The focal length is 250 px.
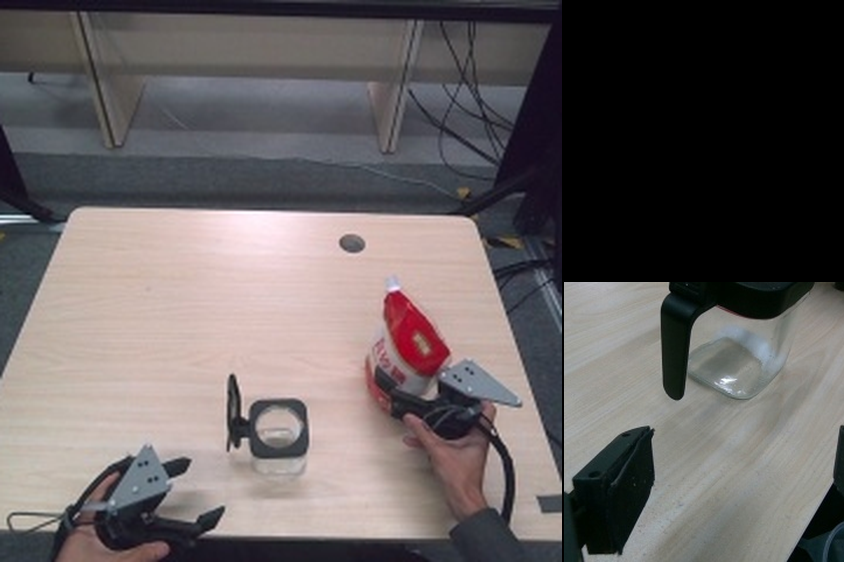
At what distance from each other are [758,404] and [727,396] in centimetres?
2.3

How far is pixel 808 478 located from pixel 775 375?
8.2 cm

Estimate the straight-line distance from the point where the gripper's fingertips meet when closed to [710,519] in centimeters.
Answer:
5.1

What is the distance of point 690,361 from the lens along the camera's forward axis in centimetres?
20.9

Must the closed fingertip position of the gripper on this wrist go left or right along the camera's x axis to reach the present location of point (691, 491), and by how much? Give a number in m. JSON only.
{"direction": "left", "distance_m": 0.026}

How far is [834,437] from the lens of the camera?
6.60 inches

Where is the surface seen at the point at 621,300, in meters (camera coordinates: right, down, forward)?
(-0.083, -0.124, 0.264)

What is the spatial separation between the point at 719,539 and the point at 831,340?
21.3cm

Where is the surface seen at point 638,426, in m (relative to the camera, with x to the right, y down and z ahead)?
(-0.042, 0.003, 0.169)

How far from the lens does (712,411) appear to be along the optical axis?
7.04 inches

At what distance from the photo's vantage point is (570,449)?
15.7 cm

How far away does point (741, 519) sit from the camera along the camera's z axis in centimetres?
13.4

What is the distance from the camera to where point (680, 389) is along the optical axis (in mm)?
150

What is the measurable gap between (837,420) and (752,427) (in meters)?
0.065

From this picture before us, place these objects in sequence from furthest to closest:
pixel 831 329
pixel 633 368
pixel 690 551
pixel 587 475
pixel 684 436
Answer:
pixel 831 329, pixel 633 368, pixel 684 436, pixel 690 551, pixel 587 475

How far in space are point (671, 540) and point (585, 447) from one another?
7.7 cm

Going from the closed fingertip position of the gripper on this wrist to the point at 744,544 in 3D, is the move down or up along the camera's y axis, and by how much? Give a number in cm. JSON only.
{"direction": "down", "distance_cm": 5.5}

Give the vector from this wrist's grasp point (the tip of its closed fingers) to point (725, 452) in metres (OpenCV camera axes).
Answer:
(-0.005, 0.012, 0.046)

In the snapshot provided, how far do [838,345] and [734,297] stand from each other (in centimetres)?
16.2

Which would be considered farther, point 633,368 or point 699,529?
point 633,368

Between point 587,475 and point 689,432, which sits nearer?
point 587,475

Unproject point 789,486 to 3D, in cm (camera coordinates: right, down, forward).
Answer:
(5.1, 3.8, 14.5)

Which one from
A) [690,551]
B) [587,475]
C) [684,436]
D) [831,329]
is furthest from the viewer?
[831,329]

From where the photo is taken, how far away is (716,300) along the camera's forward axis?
124 millimetres

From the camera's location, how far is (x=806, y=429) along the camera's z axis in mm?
171

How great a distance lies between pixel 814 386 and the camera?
0.650 feet

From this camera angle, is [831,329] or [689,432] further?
[831,329]
